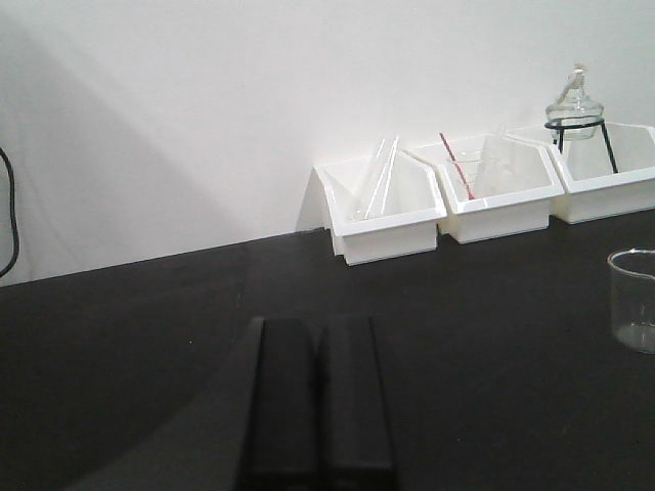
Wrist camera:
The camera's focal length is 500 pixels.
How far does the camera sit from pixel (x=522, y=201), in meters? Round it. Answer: The depth is 0.69 m.
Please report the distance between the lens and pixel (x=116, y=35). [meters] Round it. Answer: Maybe 0.79 m.
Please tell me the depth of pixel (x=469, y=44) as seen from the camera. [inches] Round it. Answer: Depth: 33 in.
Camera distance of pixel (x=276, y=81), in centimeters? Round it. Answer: That's 83 cm.
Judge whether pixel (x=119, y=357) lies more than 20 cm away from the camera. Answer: yes
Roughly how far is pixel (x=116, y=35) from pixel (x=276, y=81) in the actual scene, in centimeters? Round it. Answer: About 26 cm apart.
